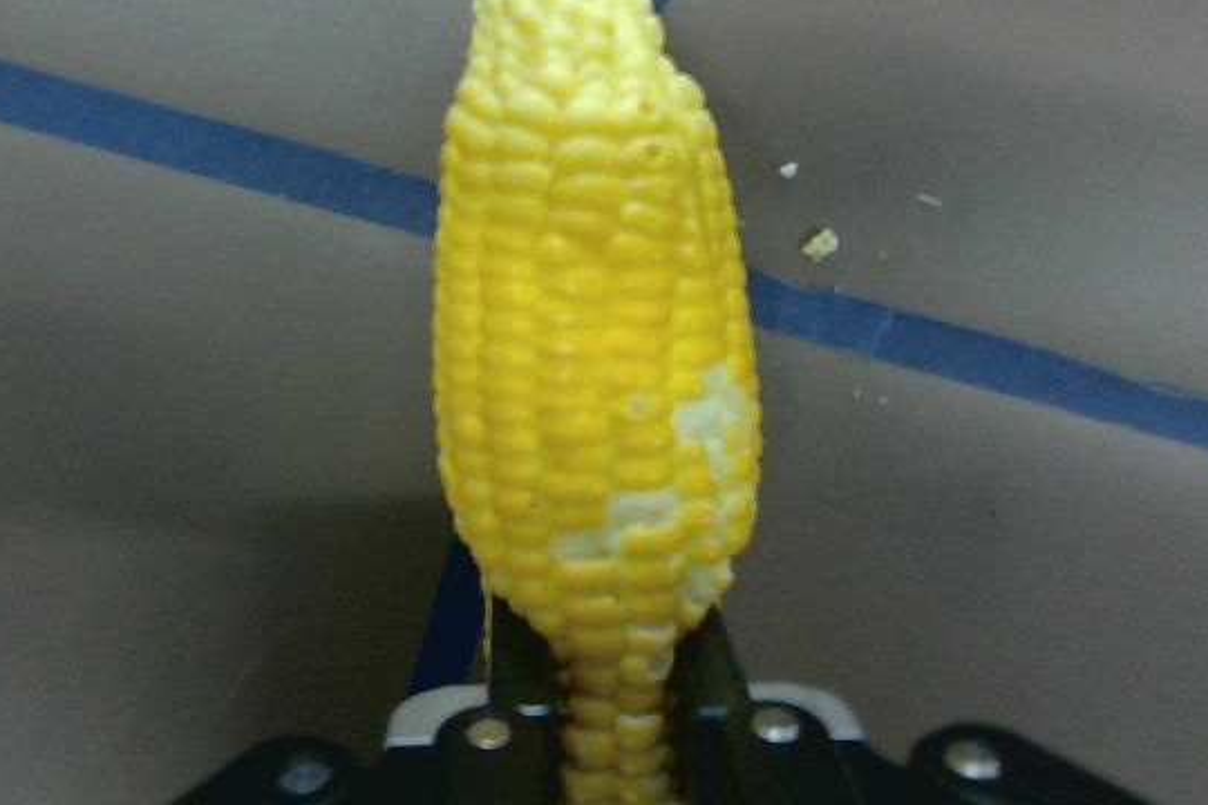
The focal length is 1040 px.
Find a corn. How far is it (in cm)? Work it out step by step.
Location: (593, 363)
Opposite edges: (436, 330), (749, 317)
Apparent size = sqrt((749 - 436)^2 + (330 - 317)^2) = 313 px
Actual size: about 4.1 cm
Depth = focal length * actual size / apparent size = 1040 * 4.1 / 313 = 13.6 cm
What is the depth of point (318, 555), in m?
0.19
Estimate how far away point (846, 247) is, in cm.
18.2
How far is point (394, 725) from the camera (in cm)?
11.6
